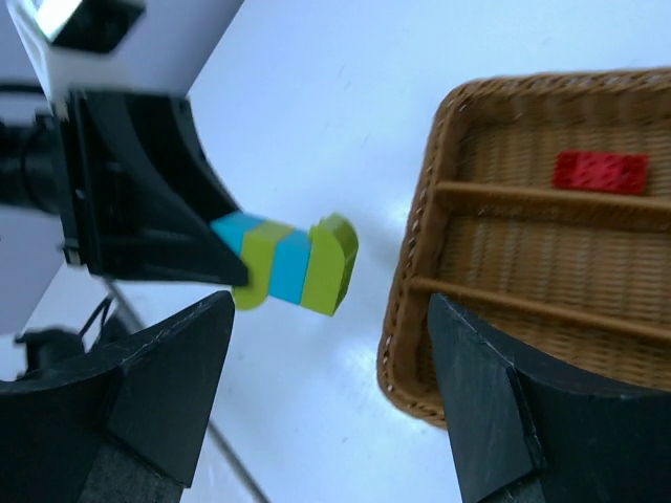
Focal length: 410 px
the depth move for the yellow-green lego located at (333, 240) to reach the wicker tray located at (564, 269), relative to the camera, is farther
Carrying the yellow-green lego located at (333, 240) to the wicker tray located at (564, 269) means a horizontal move to the right in the frame.
